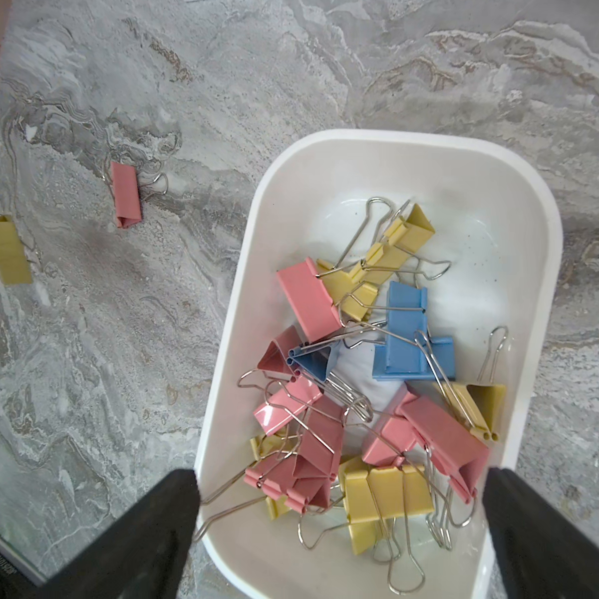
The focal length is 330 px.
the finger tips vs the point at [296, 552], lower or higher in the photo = higher
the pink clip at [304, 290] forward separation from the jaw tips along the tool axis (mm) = 137
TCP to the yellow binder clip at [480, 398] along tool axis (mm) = 75
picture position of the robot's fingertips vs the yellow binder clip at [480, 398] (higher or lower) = lower
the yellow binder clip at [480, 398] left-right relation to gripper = right
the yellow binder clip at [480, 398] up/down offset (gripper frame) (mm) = 37 down
